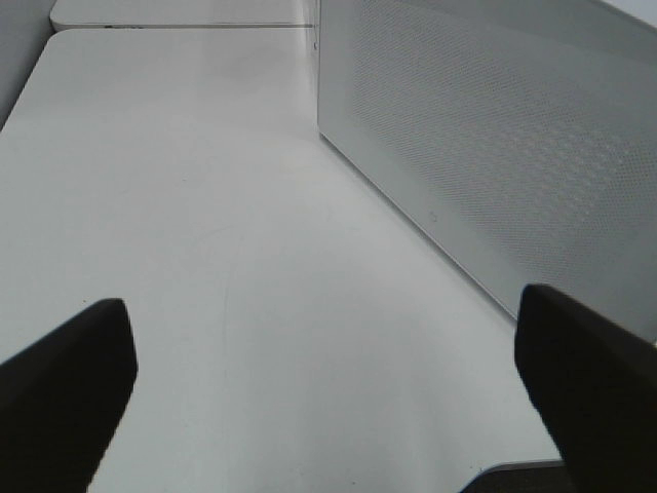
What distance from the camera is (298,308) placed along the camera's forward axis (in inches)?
16.34

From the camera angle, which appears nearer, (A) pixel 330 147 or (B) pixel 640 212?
(B) pixel 640 212

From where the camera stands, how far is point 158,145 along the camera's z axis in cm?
54.0

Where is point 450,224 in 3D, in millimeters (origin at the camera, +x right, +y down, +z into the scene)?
(103, 0, 422)

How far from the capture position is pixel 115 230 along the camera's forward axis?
0.464 m

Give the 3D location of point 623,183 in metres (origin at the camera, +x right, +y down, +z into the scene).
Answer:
(0.157, -0.022, 0.271)

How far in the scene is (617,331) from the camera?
96 mm

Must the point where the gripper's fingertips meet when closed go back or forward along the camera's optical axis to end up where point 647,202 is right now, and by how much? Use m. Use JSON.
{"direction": "forward", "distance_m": 0.143}

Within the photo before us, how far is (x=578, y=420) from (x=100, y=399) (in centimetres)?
9.5

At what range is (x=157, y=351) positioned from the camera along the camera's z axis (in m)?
0.389

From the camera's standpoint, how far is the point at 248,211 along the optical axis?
1.584 ft

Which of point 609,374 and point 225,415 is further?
point 225,415

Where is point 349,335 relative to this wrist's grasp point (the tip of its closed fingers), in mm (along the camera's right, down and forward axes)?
(18, 56, 279)

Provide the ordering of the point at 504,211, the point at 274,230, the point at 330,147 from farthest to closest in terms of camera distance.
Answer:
1. the point at 330,147
2. the point at 274,230
3. the point at 504,211

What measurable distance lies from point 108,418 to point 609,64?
26.2cm

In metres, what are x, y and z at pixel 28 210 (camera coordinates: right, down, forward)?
(-0.279, -0.013, 0.478)

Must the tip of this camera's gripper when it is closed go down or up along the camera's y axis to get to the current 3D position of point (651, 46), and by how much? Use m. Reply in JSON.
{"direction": "up", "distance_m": 0.111}

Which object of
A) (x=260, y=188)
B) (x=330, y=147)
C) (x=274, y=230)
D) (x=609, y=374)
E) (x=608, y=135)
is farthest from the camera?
(x=330, y=147)

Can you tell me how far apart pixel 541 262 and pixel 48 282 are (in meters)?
0.387

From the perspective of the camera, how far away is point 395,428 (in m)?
0.355

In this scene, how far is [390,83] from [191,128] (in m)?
0.253

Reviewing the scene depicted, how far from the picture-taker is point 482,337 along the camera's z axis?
0.402 metres

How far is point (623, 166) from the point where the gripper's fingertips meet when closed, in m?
0.222

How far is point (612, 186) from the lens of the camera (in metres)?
0.278

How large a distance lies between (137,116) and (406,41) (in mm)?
337

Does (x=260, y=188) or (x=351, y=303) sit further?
(x=260, y=188)

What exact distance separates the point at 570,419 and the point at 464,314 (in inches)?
12.62
